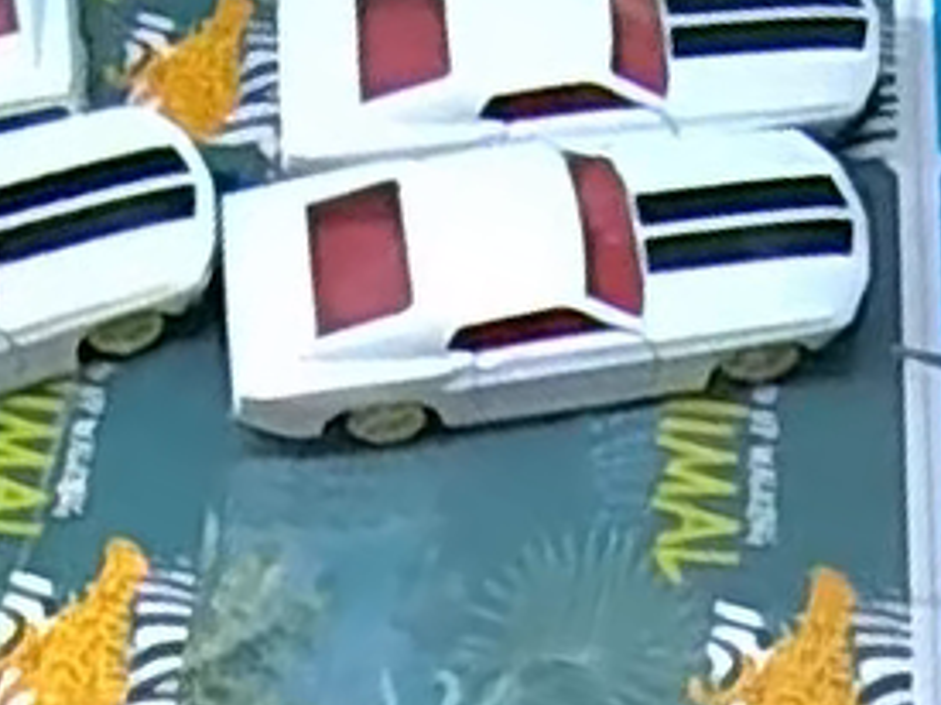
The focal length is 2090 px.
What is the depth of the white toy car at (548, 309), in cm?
42.8
